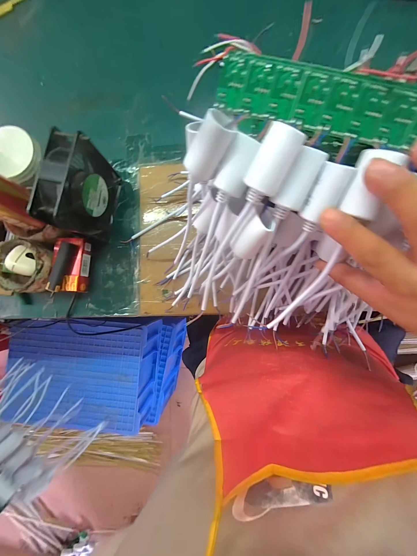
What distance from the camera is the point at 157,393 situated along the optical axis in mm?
796

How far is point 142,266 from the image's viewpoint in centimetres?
36.3

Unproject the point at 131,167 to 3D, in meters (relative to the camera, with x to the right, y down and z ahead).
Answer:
(-0.137, -0.197, 0.378)

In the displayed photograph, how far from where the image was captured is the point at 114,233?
1.224ft

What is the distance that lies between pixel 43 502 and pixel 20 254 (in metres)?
1.42

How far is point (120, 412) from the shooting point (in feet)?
2.09

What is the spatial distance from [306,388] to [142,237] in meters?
0.33

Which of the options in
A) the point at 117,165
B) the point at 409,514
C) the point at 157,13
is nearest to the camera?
the point at 409,514

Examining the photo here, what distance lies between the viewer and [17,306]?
37.2cm

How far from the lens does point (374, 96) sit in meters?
0.15

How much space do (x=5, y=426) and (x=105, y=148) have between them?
0.60m

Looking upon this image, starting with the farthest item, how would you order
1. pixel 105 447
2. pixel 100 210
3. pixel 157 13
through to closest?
pixel 105 447, pixel 157 13, pixel 100 210

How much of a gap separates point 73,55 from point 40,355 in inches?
27.70

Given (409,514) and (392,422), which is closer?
(409,514)

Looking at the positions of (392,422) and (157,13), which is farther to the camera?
(157,13)

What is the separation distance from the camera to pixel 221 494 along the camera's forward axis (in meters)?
0.19

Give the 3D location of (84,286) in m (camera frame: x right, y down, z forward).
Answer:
(-0.205, 0.015, 0.351)

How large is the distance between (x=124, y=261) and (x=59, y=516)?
59.36 inches

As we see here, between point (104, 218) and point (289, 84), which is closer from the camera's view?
point (289, 84)

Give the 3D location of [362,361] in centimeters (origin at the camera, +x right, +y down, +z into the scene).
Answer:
(23.2, 12.6, 31.7)

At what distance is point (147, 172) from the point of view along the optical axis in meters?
0.38

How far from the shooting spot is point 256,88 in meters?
0.16

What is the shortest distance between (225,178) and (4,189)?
0.29m
